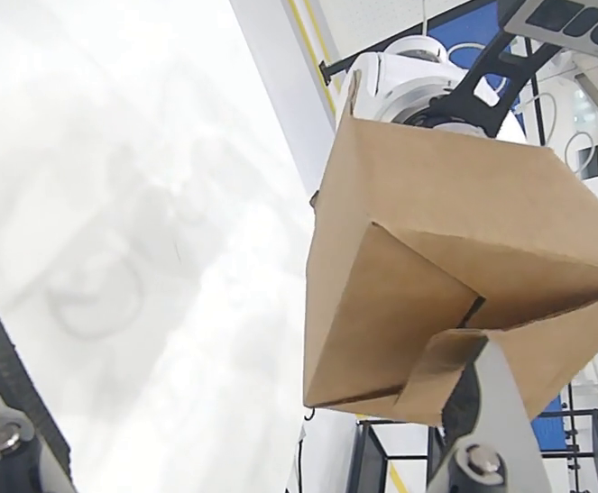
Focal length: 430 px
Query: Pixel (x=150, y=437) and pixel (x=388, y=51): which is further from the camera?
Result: pixel (x=388, y=51)
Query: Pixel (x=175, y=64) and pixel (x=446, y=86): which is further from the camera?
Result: pixel (x=175, y=64)
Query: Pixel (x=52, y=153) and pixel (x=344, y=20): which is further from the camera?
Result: pixel (x=344, y=20)
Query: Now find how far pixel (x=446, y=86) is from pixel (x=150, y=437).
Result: 317 millimeters
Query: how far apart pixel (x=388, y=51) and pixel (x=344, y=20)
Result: 2735 millimeters
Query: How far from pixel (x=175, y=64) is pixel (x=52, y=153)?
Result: 205 millimeters
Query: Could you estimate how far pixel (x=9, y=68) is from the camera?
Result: 269 millimeters
